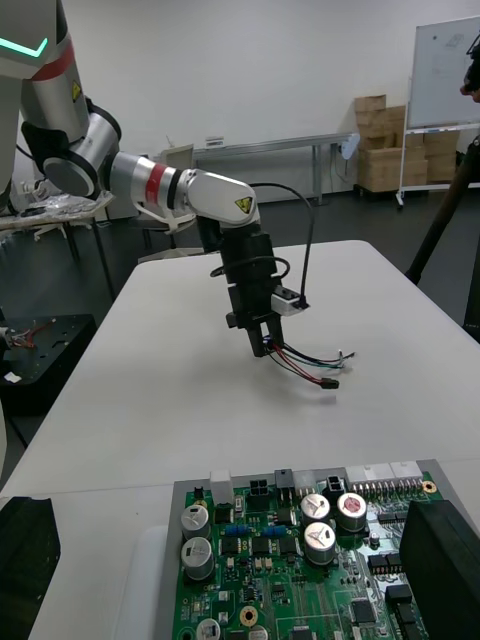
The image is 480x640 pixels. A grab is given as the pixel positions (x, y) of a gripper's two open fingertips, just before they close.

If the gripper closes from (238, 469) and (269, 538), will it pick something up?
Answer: No

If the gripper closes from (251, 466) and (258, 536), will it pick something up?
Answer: Yes

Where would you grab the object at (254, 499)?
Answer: [[256, 471], [261, 529]]

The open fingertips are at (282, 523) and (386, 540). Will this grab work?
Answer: Yes

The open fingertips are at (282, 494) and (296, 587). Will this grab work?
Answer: No

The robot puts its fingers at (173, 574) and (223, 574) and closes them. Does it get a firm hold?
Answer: Yes

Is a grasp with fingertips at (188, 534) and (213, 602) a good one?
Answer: No

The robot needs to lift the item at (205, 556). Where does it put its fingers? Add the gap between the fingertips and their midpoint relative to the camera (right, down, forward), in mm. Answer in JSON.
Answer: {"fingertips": [[163, 570], [235, 558]], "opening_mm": 43, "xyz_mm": [-21, 144, 231]}

